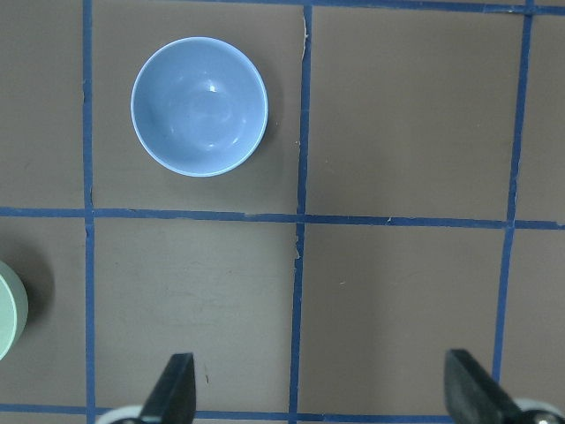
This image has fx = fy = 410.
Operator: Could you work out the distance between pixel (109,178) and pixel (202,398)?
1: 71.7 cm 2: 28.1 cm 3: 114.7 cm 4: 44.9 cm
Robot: 2: 28.1 cm
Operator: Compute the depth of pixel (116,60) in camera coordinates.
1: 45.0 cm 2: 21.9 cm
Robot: 1: 45.0 cm
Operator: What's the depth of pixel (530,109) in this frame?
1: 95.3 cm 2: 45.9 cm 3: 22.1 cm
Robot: 2: 45.9 cm
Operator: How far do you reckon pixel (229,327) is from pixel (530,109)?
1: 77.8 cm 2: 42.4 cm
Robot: 2: 42.4 cm
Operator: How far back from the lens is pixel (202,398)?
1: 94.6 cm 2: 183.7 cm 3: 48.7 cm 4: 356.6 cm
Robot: 3: 48.7 cm
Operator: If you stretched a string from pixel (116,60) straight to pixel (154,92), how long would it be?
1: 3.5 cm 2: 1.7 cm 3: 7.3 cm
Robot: 3: 7.3 cm
